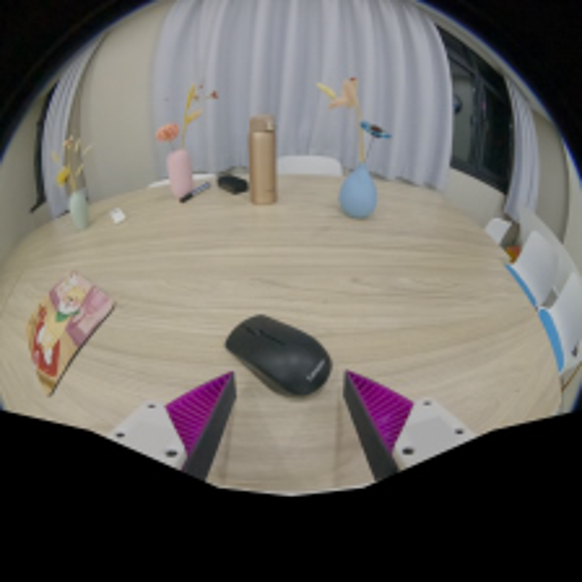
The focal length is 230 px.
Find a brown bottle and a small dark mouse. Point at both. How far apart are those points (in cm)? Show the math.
Brown bottle: at (261, 131), depth ≈ 39.5 cm
Small dark mouse: at (292, 362), depth ≈ 18.9 cm
Difference across the image ≈ 40.6 cm
Depth difference = 39.5 − 18.9 = 20.6 cm
Straight-line distance = √(difference across the image² + depth difference²) = √(40.6² + 20.6²) = 45.5 cm
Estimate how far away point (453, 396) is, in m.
0.184
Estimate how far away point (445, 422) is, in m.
0.071
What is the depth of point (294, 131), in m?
0.946
